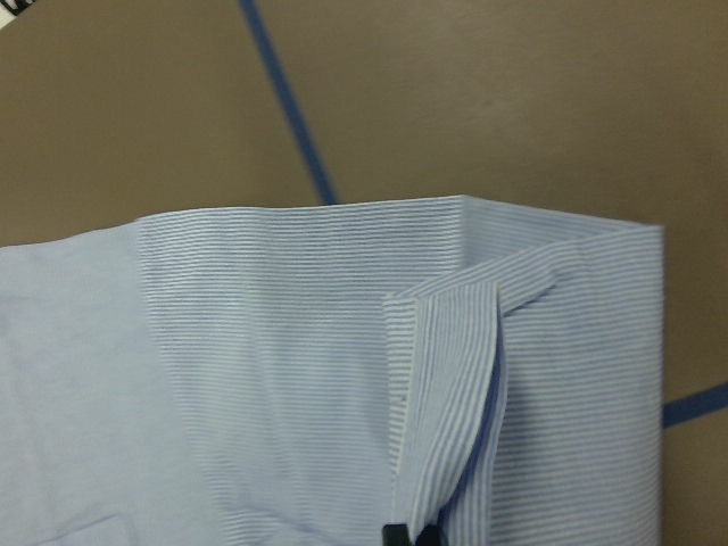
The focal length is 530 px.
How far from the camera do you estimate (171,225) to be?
0.321 meters

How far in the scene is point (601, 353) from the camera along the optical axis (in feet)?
0.733

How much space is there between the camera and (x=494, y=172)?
0.876ft

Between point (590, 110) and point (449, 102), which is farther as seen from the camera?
point (449, 102)

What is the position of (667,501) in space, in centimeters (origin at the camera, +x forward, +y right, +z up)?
(23.2, 13.4, -10.2)

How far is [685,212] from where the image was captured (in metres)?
0.238

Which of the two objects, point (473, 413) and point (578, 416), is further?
point (578, 416)

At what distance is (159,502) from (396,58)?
0.284m

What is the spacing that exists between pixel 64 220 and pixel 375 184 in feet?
0.721

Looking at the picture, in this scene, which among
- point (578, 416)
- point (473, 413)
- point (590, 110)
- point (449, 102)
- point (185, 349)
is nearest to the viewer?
point (473, 413)

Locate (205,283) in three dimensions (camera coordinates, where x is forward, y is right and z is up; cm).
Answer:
(31.1, -9.5, -0.7)

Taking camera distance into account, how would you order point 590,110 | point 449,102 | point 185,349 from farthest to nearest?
point 185,349, point 449,102, point 590,110

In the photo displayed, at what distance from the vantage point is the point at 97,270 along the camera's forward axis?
335 mm

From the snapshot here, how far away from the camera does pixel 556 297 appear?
0.230m

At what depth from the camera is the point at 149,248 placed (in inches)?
12.87

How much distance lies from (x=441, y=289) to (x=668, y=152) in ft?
0.402

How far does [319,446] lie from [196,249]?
0.135 metres

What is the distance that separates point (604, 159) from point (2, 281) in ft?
1.273

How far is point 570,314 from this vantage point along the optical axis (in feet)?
0.745

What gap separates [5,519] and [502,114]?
0.400m

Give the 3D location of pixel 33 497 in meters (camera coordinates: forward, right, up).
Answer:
(0.338, -0.215, -0.146)

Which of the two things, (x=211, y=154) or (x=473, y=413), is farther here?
(x=211, y=154)

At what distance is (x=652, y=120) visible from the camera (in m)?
0.245
